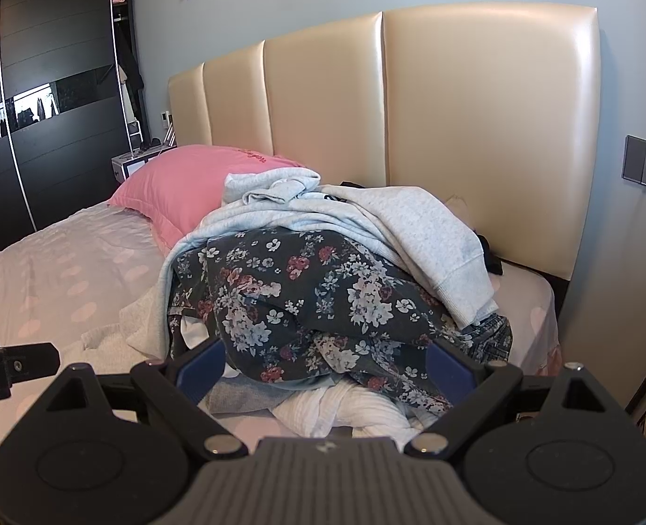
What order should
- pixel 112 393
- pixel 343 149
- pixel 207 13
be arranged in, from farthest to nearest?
pixel 207 13 → pixel 343 149 → pixel 112 393

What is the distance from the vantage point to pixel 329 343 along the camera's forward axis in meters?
0.37

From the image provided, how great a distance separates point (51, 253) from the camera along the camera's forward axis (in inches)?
39.39

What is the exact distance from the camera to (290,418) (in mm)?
383

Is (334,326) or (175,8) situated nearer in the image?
(334,326)

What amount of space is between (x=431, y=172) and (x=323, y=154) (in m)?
0.34

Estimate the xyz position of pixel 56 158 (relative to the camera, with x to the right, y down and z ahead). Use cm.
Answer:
(-185.6, -71.8, 185.6)

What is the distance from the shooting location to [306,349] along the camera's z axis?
1.314 feet

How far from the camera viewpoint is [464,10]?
50.8 cm

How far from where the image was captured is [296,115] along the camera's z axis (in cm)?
97.0

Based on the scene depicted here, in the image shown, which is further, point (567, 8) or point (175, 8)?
point (175, 8)

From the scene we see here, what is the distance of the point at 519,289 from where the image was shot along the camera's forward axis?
60.1 centimetres

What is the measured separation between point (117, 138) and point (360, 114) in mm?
2135

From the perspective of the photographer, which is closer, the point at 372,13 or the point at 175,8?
the point at 372,13

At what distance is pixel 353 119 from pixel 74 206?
2222 mm

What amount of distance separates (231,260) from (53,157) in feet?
7.78

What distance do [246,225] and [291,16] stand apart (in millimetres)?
853

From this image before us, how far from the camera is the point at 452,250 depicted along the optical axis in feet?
1.34

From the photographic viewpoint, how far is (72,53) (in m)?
1.65

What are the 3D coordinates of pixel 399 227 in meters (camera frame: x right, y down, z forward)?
(0.088, -0.040, 0.401)

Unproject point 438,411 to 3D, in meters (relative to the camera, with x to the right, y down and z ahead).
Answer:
(0.121, 0.158, 0.336)

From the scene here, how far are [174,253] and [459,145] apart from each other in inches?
22.39

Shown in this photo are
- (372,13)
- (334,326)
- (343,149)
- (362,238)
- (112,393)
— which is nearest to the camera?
(112,393)
